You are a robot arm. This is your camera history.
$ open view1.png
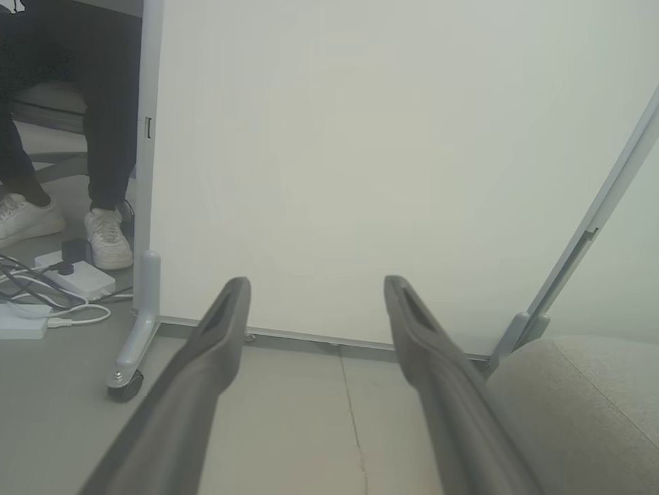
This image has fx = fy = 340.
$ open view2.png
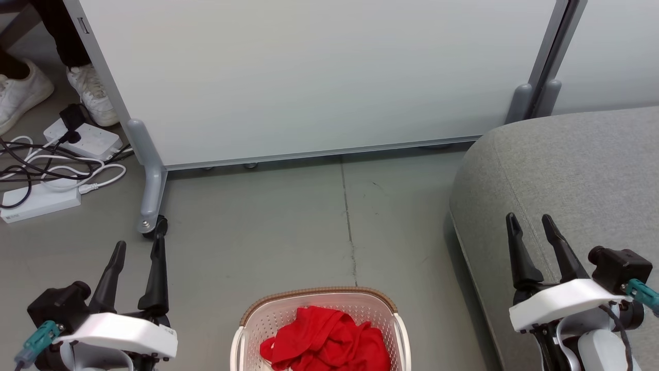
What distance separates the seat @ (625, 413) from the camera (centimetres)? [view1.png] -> 46.2 centimetres, roughly.
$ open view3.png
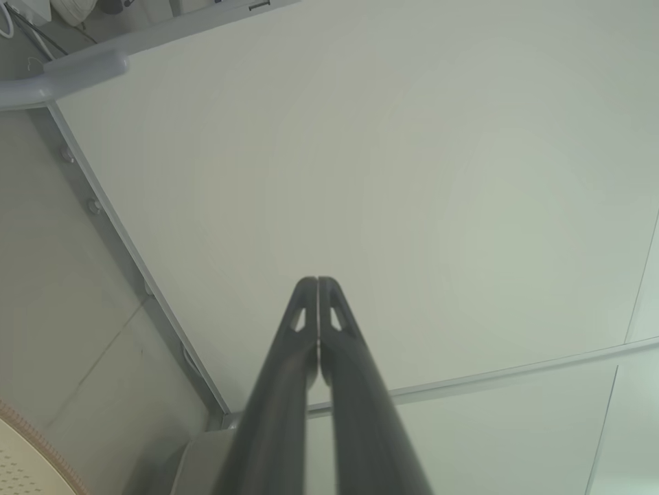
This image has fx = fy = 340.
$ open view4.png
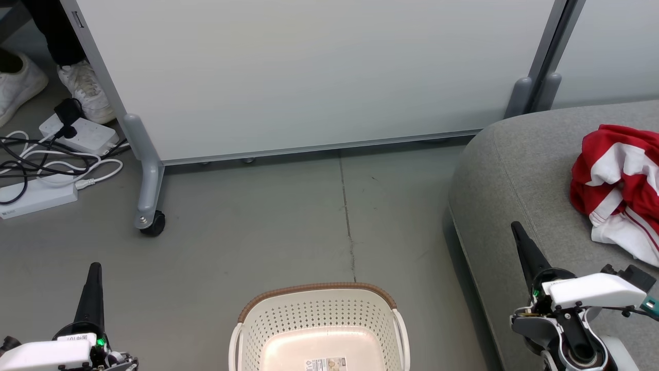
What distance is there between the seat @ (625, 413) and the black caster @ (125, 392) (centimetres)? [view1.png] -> Around 85.0 centimetres.
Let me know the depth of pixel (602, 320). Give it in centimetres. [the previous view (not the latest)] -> Maybe 88.1 centimetres.
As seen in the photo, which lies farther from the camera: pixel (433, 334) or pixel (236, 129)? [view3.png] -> Pixel (433, 334).
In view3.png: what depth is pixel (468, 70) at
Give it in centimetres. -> I'd say 61.5 centimetres.
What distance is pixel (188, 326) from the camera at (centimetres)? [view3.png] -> Somewhere near 86.4 centimetres.
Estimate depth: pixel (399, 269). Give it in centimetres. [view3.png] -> Pixel (399, 269) sits about 80.4 centimetres away.
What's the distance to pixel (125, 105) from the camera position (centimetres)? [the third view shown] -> Roughly 62.2 centimetres.
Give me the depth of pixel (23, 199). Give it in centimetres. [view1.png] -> About 101.0 centimetres from the camera.
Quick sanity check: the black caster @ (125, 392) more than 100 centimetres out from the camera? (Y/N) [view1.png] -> N.
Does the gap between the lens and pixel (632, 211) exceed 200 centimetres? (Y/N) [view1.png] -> N.
